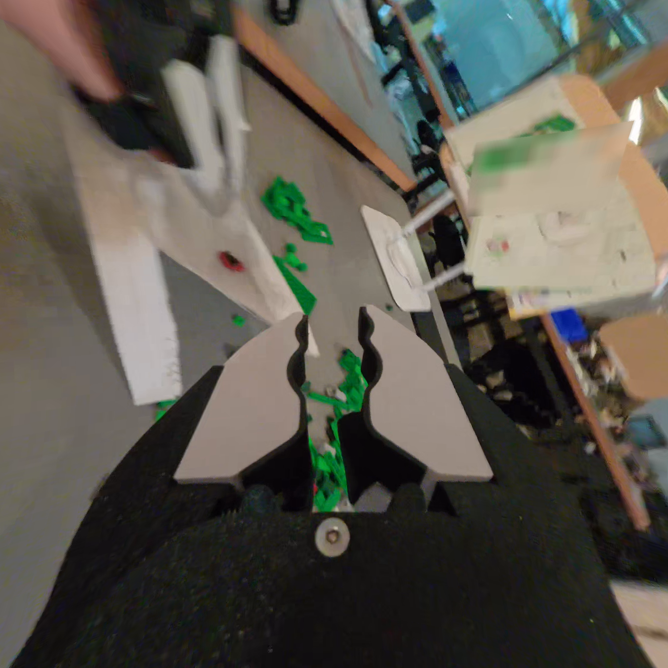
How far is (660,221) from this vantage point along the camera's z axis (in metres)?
0.38

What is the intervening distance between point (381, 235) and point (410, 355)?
534mm

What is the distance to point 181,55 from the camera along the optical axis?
12.5cm

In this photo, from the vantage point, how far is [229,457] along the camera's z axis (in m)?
0.07

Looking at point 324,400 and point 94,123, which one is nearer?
point 94,123

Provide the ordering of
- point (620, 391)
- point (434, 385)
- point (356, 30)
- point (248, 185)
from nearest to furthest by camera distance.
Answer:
1. point (434, 385)
2. point (248, 185)
3. point (356, 30)
4. point (620, 391)

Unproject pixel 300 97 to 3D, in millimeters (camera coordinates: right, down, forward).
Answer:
(-60, -431, 539)

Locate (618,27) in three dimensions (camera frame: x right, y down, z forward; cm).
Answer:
(319.0, -343.3, 325.5)

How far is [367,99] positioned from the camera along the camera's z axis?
0.70m

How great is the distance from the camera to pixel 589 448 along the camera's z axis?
1325 mm

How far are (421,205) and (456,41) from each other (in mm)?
3603

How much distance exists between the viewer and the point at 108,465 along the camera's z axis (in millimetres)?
177

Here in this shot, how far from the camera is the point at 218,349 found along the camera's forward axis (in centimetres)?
25.4

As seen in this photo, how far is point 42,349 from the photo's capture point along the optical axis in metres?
0.17

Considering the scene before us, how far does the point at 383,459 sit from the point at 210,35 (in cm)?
20.5

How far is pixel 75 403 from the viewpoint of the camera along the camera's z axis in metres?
0.18

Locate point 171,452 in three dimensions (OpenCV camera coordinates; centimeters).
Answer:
(-3.8, 2.7, 6.8)

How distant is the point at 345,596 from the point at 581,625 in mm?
34

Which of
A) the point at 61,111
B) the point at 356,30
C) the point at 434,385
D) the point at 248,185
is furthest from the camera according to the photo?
the point at 356,30

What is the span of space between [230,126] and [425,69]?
102.73 inches

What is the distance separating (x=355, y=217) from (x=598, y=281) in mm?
382

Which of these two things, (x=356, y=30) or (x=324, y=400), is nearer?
(x=324, y=400)

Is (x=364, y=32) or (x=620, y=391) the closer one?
(x=364, y=32)
